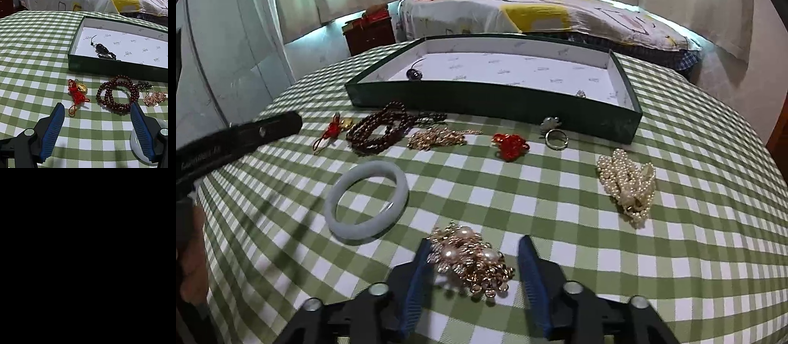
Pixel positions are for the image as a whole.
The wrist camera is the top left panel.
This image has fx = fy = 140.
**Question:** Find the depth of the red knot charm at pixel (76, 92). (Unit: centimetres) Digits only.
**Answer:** 19.9

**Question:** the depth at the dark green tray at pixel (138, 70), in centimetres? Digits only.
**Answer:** 22.2

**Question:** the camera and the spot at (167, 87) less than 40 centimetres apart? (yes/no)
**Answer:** Yes.

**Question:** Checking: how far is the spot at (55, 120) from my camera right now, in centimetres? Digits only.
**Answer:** 9.8

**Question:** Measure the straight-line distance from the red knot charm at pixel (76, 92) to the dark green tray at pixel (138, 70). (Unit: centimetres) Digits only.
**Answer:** 11.3

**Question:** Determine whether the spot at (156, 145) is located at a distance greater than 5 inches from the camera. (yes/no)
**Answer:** No.

